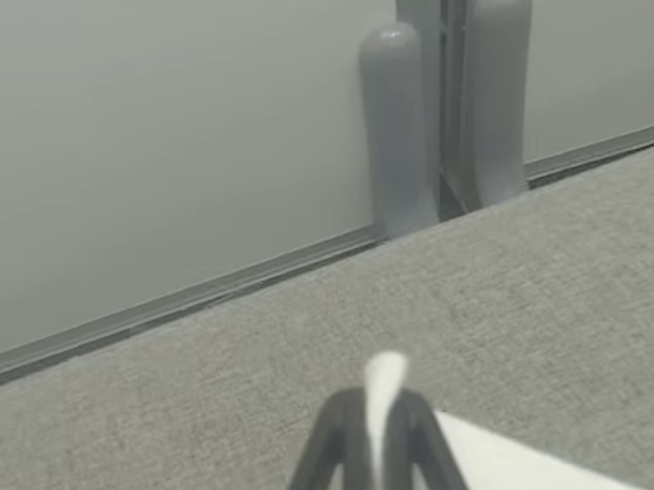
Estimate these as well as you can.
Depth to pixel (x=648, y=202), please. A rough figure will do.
21 centimeters

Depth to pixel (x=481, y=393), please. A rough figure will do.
17 centimeters

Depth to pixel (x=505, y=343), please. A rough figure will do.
18 centimeters

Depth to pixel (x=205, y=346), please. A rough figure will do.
20 centimeters

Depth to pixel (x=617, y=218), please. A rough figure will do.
21 centimeters

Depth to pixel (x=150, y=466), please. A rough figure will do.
17 centimeters

